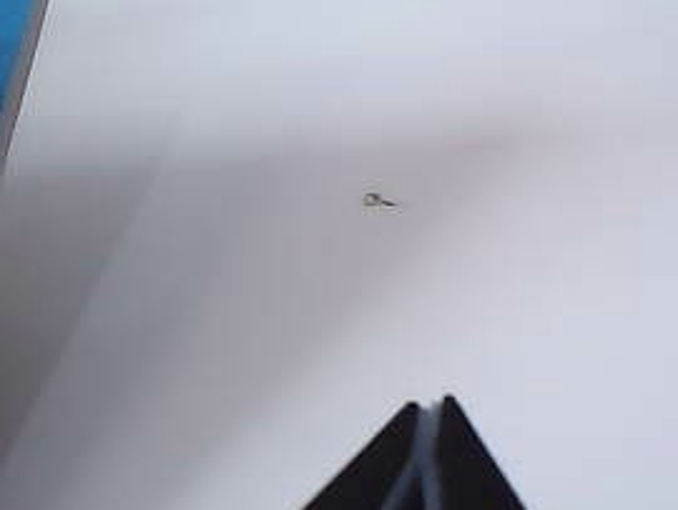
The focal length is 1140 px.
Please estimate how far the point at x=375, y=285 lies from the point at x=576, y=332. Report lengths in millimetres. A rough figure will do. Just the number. 49
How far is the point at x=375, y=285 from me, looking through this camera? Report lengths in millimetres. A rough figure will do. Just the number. 260
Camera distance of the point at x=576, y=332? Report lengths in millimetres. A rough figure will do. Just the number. 236
